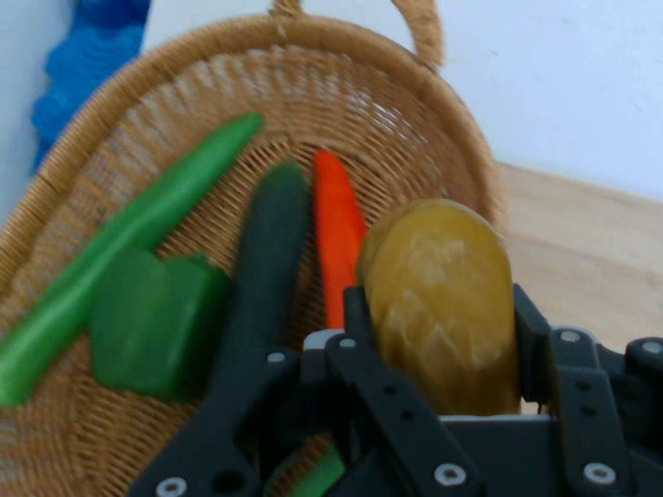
> does the spot at pixel <235, 132> exceed 11 in in distance from the camera
Return a boolean.
True
> Estimate the distance from the camera to the spot at pixel <526, 351>.
6.2 in.
> Quick one: depth of the spot at pixel <186, 391>?
13.3 in.
> In terms of depth, which comes first from the camera: the spot at pixel <594, 381> or the spot at pixel <607, 307>?
The spot at pixel <594, 381>.
> Estimate the distance from the camera to the spot at pixel <71, 268>.
14.5 in.
> Let me know the depth of the spot at pixel <109, 337>.
13.6 in.
